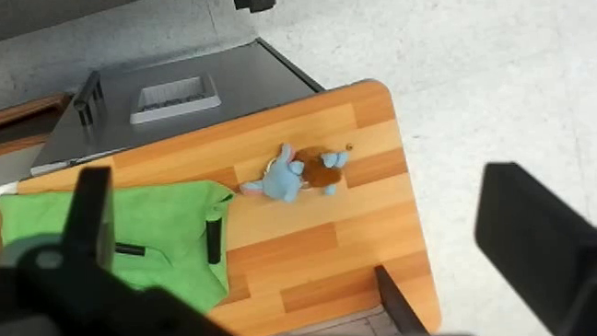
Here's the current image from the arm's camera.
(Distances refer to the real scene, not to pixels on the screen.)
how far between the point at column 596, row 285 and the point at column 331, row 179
23.1 in
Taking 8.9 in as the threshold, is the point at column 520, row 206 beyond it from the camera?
no
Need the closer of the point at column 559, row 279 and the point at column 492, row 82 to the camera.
The point at column 559, row 279, I think.
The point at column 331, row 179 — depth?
It's roughly 27.4 in from the lens.
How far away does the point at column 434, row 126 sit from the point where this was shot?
Approximately 54.6 in.
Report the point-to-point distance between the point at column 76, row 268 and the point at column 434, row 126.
That's roughly 51.8 in.
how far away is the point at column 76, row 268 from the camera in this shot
I'd estimate 4.3 in.
